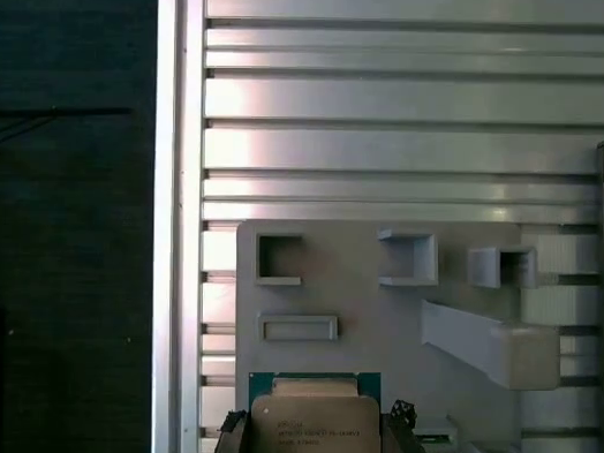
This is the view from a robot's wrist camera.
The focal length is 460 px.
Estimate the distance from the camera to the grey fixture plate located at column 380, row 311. 0.345 m
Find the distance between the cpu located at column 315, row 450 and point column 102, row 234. 1.148 m
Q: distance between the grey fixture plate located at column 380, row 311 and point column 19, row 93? 1.249 m
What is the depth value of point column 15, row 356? 1.132 m
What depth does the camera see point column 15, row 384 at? 1.126 m
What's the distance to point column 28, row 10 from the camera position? 1.215 m
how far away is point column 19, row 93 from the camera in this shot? 1.197 m
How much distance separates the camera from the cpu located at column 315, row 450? 0.148 m
